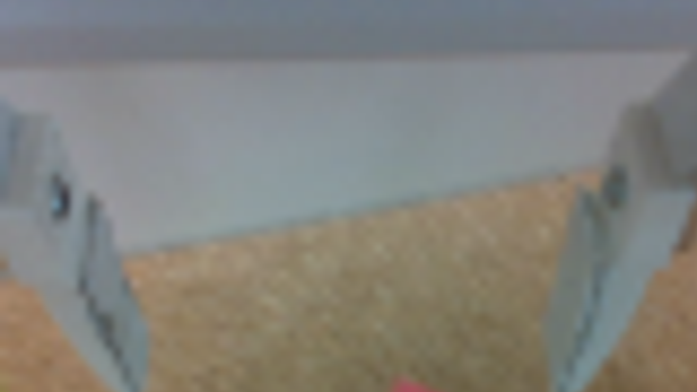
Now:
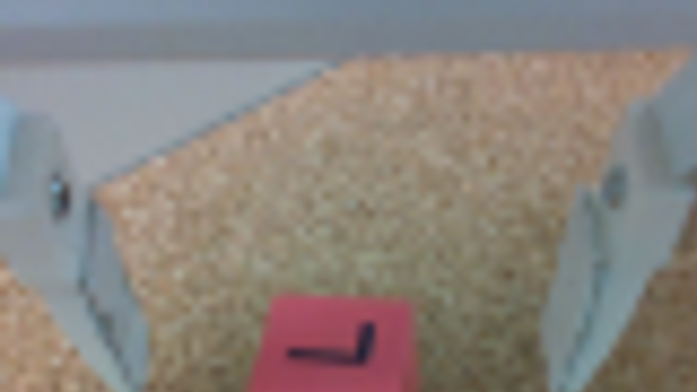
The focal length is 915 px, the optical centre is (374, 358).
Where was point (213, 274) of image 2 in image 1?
[350, 332]
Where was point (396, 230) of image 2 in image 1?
[500, 344]
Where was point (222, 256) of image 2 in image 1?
[361, 320]
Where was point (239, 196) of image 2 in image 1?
[388, 273]
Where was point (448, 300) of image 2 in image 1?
out of view
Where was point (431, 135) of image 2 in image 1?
[552, 272]
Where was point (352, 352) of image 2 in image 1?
out of view
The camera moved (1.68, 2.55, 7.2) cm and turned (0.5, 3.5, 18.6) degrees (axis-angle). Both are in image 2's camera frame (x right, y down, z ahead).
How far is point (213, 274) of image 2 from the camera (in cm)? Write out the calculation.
Same point in image 1: (350, 332)
Lens distortion: small
Corrected for the turn = (350, 332) rotated by (-0.5, -3.5, -18.6) degrees = (289, 358)
Parallax in y = 358 − 274 = 84 px
Pixels from centre = 358 − 358 = 0 px
Depth = (focal length × move down − pixels from centre × move ahead) ÷ parallax = (915 × 2.55 − 0 × 7.2) ÷ 84 = (2333.25 − 0) ÷ 84 = 2333.25 ÷ 84 = 27.8 cm
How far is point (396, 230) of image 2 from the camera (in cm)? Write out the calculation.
Same point in image 1: (500, 344)
Lens distortion: small
Corrected for the turn = (500, 344) rotated by (-0.5, -3.5, -18.6) degrees = (435, 322)
Parallax in y = 322 − 230 = 92 px
Pixels from centre = 322 − 358 = -36 px
Depth = (focal length × move down − pixels from centre × move ahead) ÷ parallax = (915 × 2.55 − (-36) × 7.2) ÷ 92 = (2333.25 − (-259.2)) ÷ 92 = 2592.45 ÷ 92 = 28.2 cm
